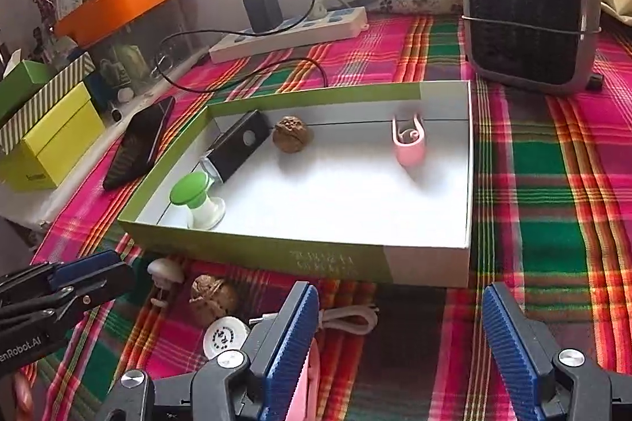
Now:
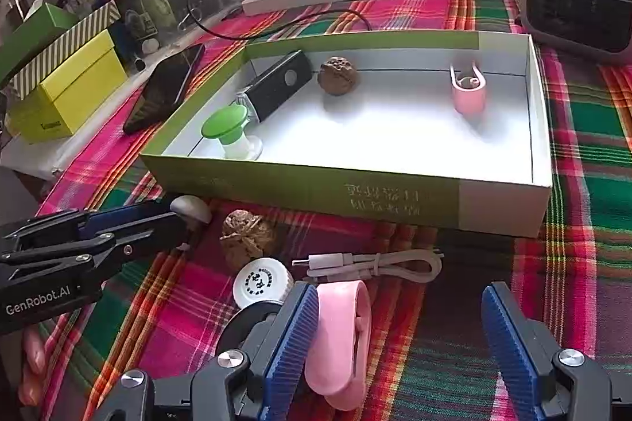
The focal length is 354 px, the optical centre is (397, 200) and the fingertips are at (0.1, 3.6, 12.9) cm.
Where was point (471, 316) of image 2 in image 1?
[405, 362]
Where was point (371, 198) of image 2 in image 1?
[313, 261]
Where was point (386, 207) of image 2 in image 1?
[328, 268]
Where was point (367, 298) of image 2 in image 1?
[316, 349]
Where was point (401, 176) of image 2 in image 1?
[335, 245]
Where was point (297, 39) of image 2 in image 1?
[254, 97]
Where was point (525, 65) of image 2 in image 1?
[467, 110]
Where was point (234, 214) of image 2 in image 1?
[199, 279]
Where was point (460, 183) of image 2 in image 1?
[384, 249]
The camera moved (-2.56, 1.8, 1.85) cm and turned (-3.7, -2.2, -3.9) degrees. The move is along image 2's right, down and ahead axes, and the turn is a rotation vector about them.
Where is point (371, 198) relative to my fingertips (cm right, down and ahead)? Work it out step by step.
In image 1: (313, 261)
Lens distortion: small
Without the rotation = (313, 261) rotated by (3.7, 2.2, 3.9) degrees = (325, 232)
Parallax in x = 325 − 371 = -46 px
Pixels from centre = 325 − 397 = -72 px
Depth = (focal length × move right − pixels from centre × move ahead) / parallax = (354 × (-2.56) − (-72) × 1.85) / (-46) = (-906.24 − (-133.2)) / (-46) = -773.04 / (-46) = 16.8 cm
Right of the camera = (x − centre x) × depth / focal length = (371 − 397) × 16.8 / 354 = -1.2 cm
Down from the camera = (y − centre y) × depth / focal length = (198 − 200) × 16.8 / 354 = -0.1 cm
From the fingertips = (right, down, depth) − fingertips = (-1.2, -0.1, 16.8) − (0.1, 3.6, 12.9) = (-1.3, -3.7, 3.9) cm
Between the fingers? no
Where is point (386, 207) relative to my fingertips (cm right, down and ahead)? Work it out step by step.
In image 1: (328, 268)
Lens distortion: small
Without the rotation = (328, 268) rotated by (3.7, 2.2, 3.9) degrees = (339, 240)
Parallax in x = 339 − 386 = -47 px
Pixels from centre = 339 − 397 = -58 px
Depth = (focal length × move right − pixels from centre × move ahead) / parallax = (354 × (-2.56) − (-58) × 1.85) / (-47) = (-906.24 − (-107.3)) / (-47) = -798.94 / (-47) = 17.0 cm
Right of the camera = (x − centre x) × depth / focal length = (386 − 397) × 17.0 / 354 = -0.5 cm
Down from the camera = (y − centre y) × depth / focal length = (207 − 200) × 17.0 / 354 = 0.3 cm
From the fingertips = (right, down, depth) − fingertips = (-0.5, 0.3, 17.0) − (0.1, 3.6, 12.9) = (-0.6, -3.3, 4.1) cm
Between the fingers? no
